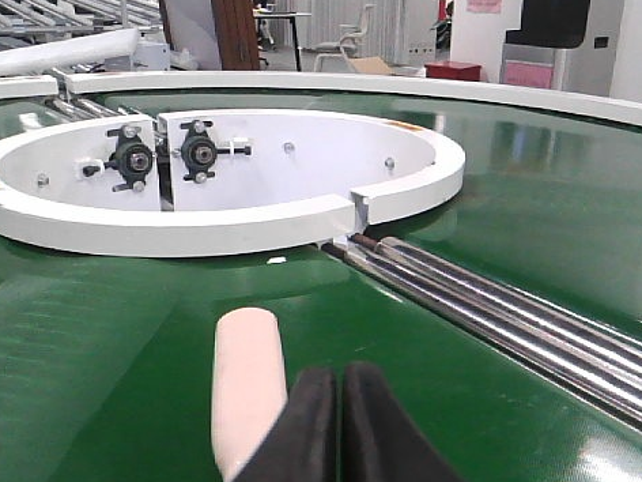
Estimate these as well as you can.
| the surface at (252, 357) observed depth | 37.9 cm |
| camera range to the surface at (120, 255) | 64.3 cm |
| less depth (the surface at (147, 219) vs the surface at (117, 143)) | the surface at (147, 219) |
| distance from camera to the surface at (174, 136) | 112.7 cm |
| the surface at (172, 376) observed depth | 46.2 cm |
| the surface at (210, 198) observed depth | 118.3 cm |
